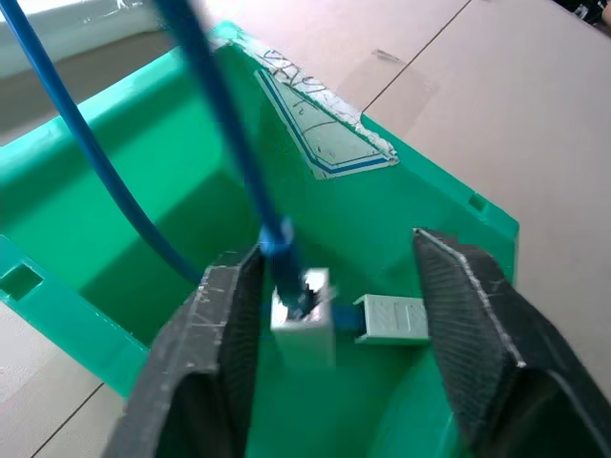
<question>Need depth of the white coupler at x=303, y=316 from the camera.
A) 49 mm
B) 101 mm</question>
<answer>B) 101 mm</answer>
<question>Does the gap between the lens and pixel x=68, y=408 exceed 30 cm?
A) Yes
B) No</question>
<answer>B) No</answer>
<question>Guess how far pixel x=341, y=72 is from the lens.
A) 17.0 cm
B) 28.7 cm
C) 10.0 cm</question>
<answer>B) 28.7 cm</answer>
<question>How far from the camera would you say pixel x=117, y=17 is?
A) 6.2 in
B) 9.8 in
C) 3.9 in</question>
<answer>B) 9.8 in</answer>
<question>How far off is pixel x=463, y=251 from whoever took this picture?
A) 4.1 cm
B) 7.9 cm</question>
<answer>B) 7.9 cm</answer>
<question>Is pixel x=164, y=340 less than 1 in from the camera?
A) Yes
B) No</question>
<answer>B) No</answer>
